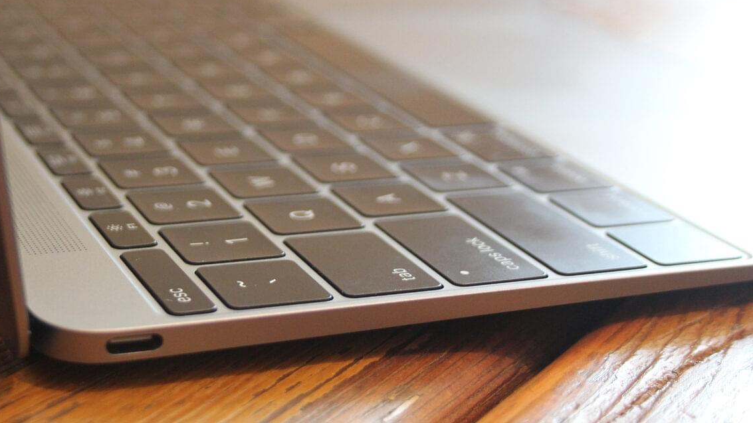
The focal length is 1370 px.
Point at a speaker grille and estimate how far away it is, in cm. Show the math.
Position in the image: (38, 217)
Edge pixels: (8, 167), (60, 252)
Size in the image = sqrt((60 - 8)**2 + (252 - 167)**2) = 100 px
Actual size ~ 1.8 cm
Depth = focal length * actual size / size in the image = 1370 * 1.8 / 100 = 24.7 cm
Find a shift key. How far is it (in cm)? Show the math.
Position in the image: (548, 234)
Edge pixels: (450, 197), (645, 266)
Size in the image = sqrt((645 - 450)**2 + (266 - 197)**2) = 207 px
Actual size ~ 3.7 cm
Depth = focal length * actual size / size in the image = 1370 * 3.7 / 207 = 24.5 cm
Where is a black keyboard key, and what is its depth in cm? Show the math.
Position in the image: (389, 82)
Edge pixels: (294, 34), (488, 121)
Size in the image = sqrt((488 - 294)**2 + (121 - 34)**2) = 213 px
Actual size ~ 5.2 cm
Depth = focal length * actual size / size in the image = 1370 * 5.2 / 213 = 33.4 cm
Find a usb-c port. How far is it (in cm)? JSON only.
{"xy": [134, 344], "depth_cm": 21.4}
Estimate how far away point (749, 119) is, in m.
0.32
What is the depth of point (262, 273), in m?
0.23
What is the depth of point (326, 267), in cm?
23.2
